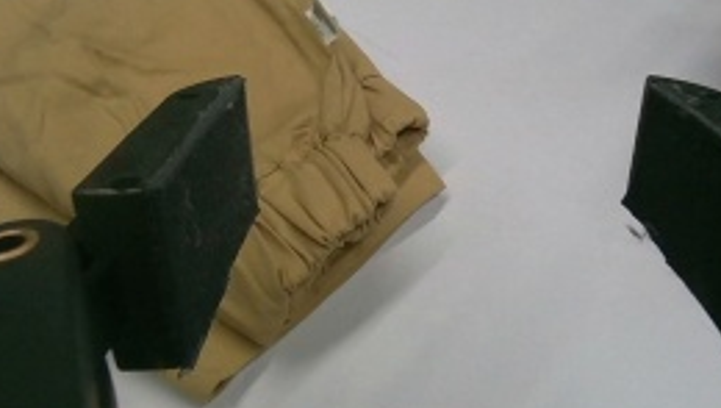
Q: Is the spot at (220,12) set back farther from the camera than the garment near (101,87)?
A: yep
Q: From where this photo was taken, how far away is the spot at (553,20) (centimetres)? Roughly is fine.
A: 33 cm
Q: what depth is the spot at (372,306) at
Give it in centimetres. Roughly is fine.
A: 22 cm
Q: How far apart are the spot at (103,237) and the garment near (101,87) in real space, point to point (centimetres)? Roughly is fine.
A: 18 cm
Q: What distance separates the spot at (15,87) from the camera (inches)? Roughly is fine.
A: 9 in
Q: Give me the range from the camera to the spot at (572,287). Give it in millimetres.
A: 232 mm
